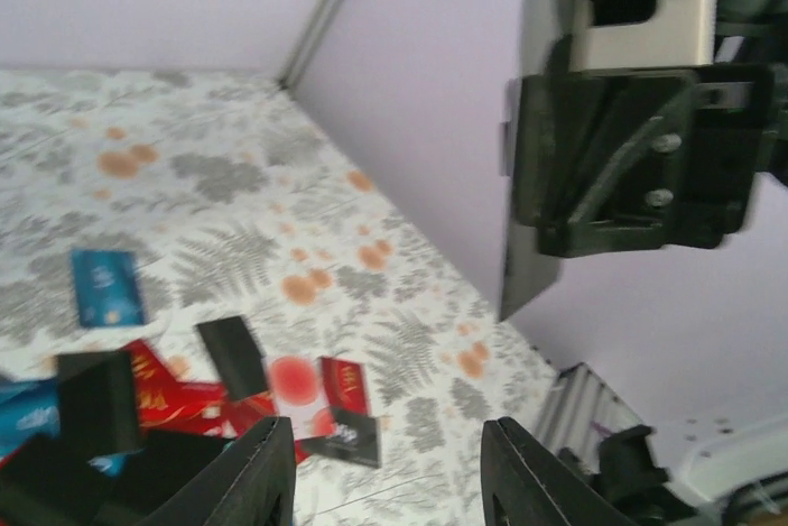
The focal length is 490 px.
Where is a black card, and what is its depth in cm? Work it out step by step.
Pixel: (231, 347)
Edge pixels: (215, 365), (258, 346)
Span in pixels = sqrt((258 - 215)^2 + (365 - 346)^2) = 47 px
True span: about 4.5 cm
Depth = focal length * true span / span in pixels = 490 * 4.5 / 47 = 46.9 cm
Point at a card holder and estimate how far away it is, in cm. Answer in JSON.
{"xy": [100, 428], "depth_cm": 35.1}
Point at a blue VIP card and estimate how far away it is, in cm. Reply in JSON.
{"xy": [103, 268], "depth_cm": 43.7}
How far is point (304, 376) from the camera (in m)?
0.482
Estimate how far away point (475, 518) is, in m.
0.490
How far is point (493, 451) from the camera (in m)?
0.081
